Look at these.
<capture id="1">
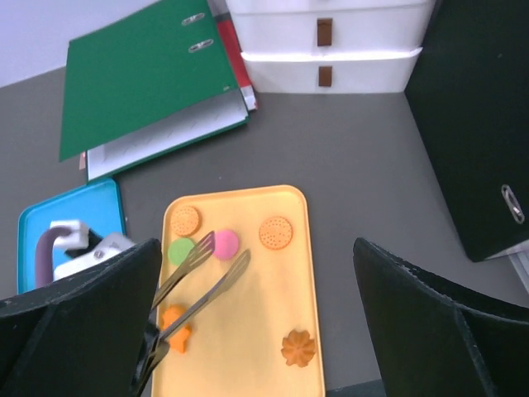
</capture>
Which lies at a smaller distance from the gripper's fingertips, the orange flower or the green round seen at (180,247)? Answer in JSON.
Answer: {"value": "orange flower"}
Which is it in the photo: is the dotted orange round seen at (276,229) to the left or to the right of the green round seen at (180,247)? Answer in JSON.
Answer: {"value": "right"}
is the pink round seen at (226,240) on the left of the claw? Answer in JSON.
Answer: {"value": true}
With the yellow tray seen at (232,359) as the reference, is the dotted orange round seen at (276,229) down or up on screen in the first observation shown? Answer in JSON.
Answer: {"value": "up"}
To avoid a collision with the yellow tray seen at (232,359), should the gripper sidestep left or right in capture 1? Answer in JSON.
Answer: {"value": "right"}
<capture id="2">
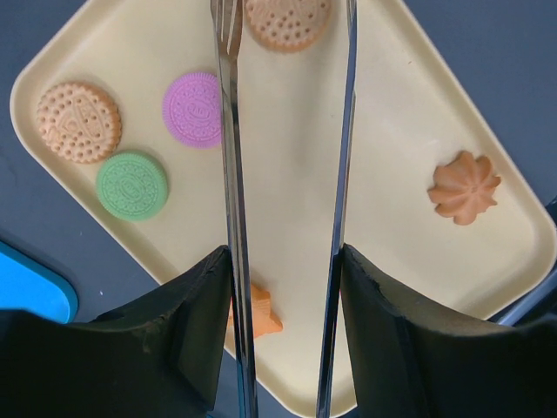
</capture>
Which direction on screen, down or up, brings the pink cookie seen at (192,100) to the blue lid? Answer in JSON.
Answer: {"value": "down"}
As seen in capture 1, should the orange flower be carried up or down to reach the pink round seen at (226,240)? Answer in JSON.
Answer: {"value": "up"}
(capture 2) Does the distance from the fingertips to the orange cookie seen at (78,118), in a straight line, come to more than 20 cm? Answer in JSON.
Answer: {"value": false}
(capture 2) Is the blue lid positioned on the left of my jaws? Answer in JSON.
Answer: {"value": true}
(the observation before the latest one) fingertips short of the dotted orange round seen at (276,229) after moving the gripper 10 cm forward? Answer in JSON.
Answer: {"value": true}
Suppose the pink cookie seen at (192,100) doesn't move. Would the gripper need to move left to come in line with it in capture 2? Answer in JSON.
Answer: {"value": true}
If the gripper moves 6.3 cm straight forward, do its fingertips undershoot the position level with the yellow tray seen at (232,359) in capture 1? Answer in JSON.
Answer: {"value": false}
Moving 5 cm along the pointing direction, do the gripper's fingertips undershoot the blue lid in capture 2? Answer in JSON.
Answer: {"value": false}
